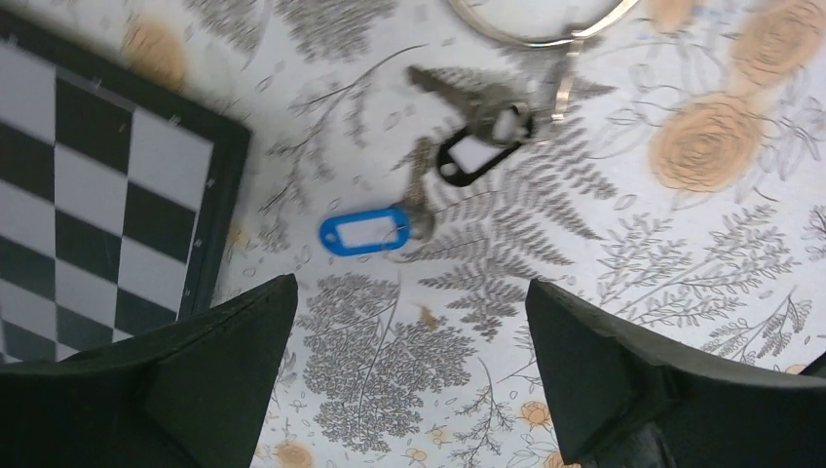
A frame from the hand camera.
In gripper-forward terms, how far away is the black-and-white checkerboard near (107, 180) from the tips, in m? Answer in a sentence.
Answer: Along the tool axis, the black-and-white checkerboard near (107, 180) sits beyond the tool tip by 0.066 m.
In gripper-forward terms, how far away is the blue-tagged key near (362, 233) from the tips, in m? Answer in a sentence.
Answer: Along the tool axis, the blue-tagged key near (362, 233) sits beyond the tool tip by 0.055 m.
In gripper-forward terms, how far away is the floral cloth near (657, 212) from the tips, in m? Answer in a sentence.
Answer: Along the tool axis, the floral cloth near (657, 212) sits beyond the tool tip by 0.046 m.
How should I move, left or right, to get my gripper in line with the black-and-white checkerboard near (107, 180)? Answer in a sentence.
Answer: With respect to the fingers, the black-and-white checkerboard near (107, 180) is located on the left.
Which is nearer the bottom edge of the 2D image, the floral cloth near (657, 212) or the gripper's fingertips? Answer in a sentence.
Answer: The gripper's fingertips are closer to the bottom edge than the floral cloth near (657, 212).
